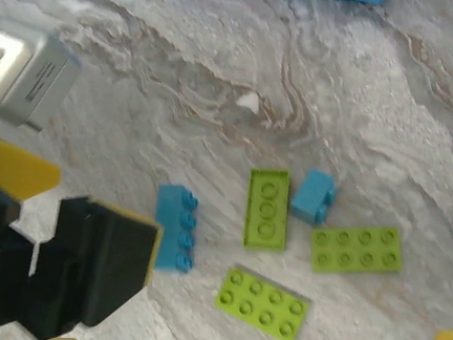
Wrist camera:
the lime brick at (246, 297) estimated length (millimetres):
63
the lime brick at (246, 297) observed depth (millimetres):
299
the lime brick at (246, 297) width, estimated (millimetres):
32
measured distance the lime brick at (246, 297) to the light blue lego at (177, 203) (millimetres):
86
